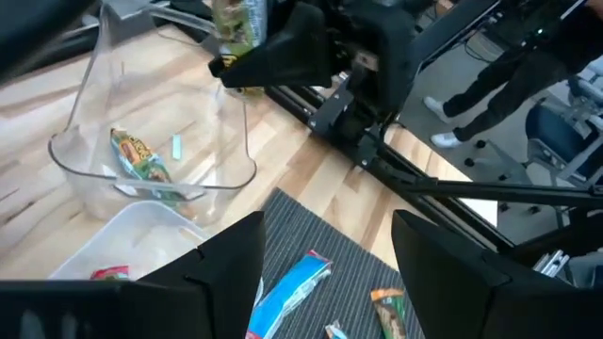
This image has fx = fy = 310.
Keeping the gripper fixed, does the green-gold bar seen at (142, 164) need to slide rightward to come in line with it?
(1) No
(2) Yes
2
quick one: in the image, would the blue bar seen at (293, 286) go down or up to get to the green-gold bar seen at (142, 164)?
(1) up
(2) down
1
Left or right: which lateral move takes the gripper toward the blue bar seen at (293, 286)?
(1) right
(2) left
2
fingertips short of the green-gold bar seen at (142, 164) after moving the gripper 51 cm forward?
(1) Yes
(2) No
2
